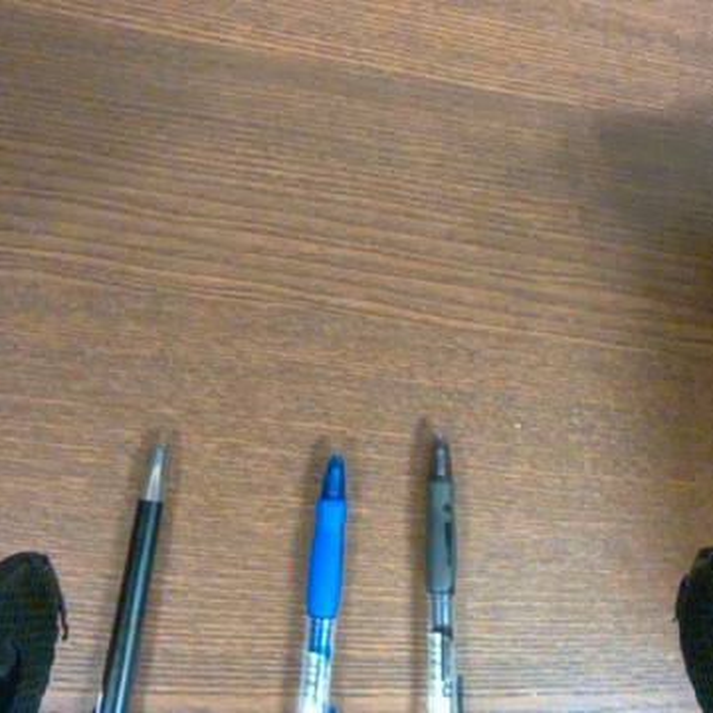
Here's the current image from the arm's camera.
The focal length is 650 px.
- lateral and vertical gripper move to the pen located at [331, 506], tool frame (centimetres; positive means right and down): (-1.7, 7.8)
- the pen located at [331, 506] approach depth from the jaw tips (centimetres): 11.4
